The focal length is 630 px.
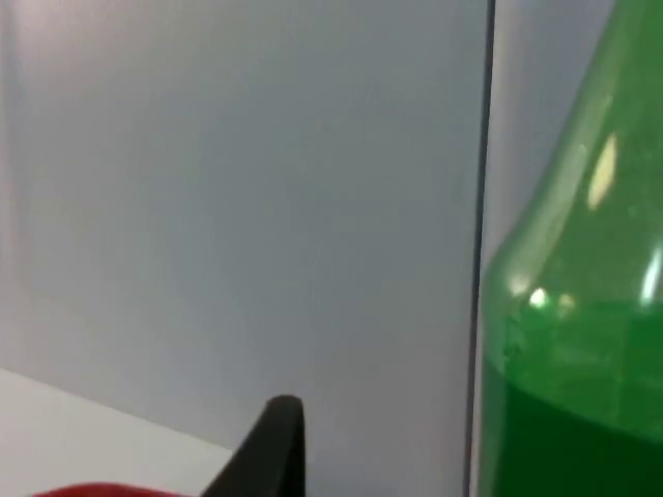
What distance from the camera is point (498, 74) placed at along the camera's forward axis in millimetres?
244

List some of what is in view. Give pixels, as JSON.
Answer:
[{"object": "bottle", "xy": [580, 362]}]

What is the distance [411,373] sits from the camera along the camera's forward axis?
297 millimetres

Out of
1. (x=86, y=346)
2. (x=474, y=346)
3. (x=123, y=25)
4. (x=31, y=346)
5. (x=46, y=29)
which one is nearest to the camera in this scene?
(x=474, y=346)

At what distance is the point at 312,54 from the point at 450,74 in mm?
67

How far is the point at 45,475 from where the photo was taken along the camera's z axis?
1.196ft

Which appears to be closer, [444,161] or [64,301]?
[444,161]

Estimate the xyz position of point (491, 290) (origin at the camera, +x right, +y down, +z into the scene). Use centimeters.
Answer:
(7.0, 1.0, 27.3)

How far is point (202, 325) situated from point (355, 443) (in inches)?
4.41

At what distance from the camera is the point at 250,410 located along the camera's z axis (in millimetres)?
361

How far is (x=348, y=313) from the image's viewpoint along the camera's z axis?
30.9 cm

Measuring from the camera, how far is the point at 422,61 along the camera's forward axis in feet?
0.85

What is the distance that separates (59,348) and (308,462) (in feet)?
0.70

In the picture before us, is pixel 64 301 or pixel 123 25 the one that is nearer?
pixel 123 25

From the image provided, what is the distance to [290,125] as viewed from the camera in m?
0.30

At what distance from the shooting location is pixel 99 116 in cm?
37.1

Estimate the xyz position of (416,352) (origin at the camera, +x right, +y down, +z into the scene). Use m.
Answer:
(0.040, 0.040, 0.293)

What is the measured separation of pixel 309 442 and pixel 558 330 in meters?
0.15
